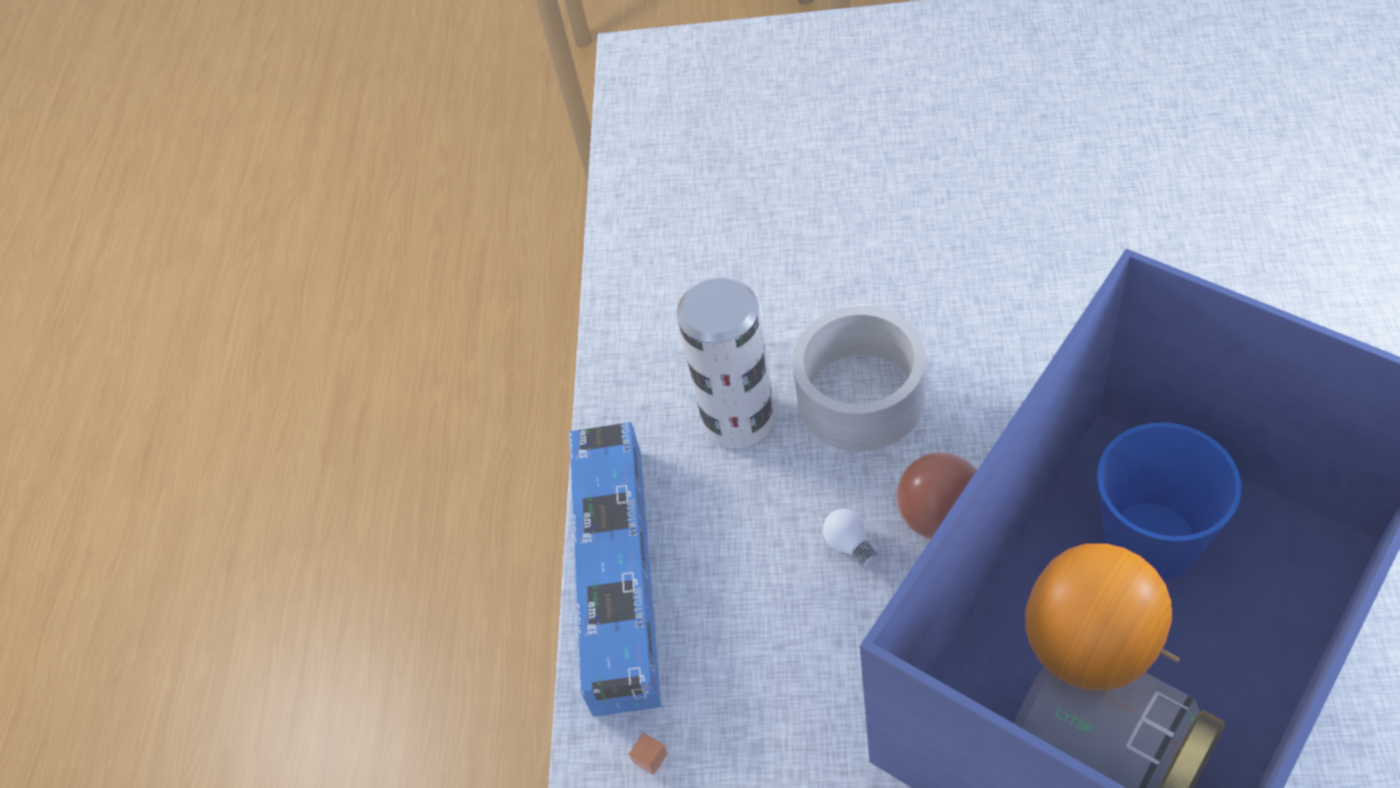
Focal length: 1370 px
Estimate depth: the spot at 1076,299. Answer in m. -> It's about 1.004 metres away.
I want to know how far the can @ 727,361 is from the camera. Answer in m. -> I'd estimate 0.878 metres.
At what distance from the camera does the cube @ 648,753 appear (m)? -> Looks like 0.833 metres.
If I drew a straight line from the spot at 294,777 to the cup @ 1166,494, how long would it be (m)? -> It comes to 1.144 metres.
The can @ 727,361 to the cube @ 648,753, how far (m)? -> Somewhere around 0.249 metres.
